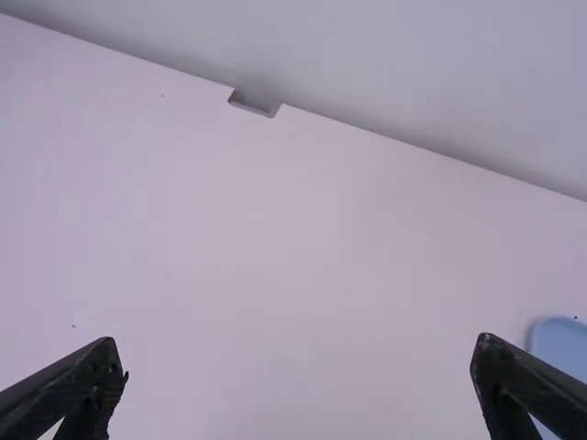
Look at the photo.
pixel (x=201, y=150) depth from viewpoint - 0.418 meters
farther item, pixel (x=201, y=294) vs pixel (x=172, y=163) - pixel (x=172, y=163)
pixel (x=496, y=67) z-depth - 0.375 meters
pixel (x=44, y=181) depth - 0.376 meters
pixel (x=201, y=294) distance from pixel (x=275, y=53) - 0.305 meters
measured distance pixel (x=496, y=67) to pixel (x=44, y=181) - 0.492 meters
